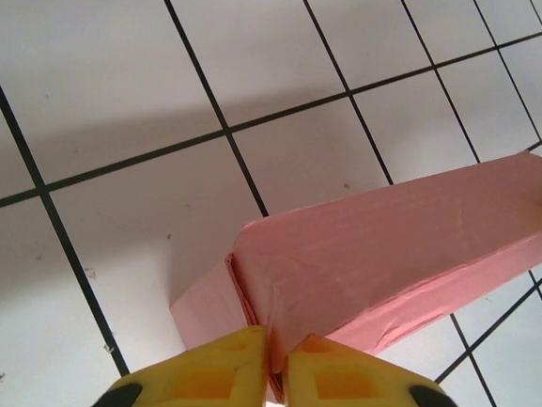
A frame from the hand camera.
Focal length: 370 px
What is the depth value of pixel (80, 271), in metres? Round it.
0.17 metres.

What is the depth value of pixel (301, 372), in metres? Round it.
0.07 metres.

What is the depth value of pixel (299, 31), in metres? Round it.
0.26 metres.

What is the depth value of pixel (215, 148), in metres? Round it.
0.21 metres.

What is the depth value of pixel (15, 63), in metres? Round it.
0.18 metres.

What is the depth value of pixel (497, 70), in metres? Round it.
0.35 metres.

